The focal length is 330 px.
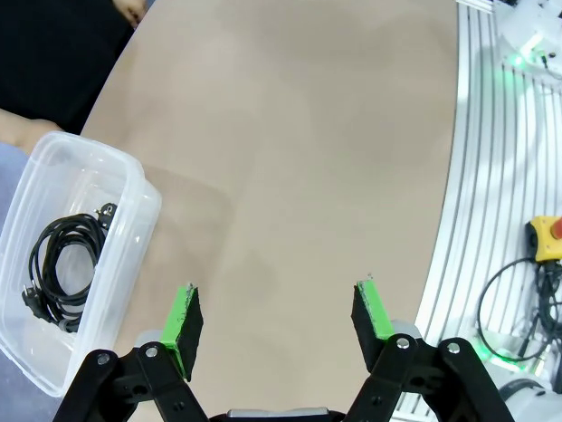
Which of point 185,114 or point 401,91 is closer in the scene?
point 401,91

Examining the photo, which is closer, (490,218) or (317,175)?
(317,175)

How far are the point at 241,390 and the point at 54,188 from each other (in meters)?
0.405

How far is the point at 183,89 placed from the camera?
1.615 feet

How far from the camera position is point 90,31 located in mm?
533

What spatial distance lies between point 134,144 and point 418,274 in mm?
460

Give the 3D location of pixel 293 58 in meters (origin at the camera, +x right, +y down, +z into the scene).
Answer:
(0.020, -0.240, 0.479)

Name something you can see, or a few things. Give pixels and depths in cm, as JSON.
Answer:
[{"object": "bin", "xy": [135, 178], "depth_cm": 34.7}, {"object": "emergency-stop button", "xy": [550, 236], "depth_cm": 44.4}]

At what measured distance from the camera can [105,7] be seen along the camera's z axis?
557 mm

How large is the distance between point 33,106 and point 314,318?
659 mm

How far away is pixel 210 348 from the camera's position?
0.400 metres

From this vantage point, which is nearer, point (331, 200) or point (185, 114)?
point (331, 200)

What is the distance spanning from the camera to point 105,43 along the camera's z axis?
57.1 cm

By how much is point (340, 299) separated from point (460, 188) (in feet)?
1.110

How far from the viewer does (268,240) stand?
0.423 metres

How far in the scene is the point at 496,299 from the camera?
0.496m

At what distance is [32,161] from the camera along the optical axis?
0.373 m

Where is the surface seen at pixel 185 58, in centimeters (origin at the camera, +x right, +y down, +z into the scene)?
(-16.3, -26.3, 50.7)
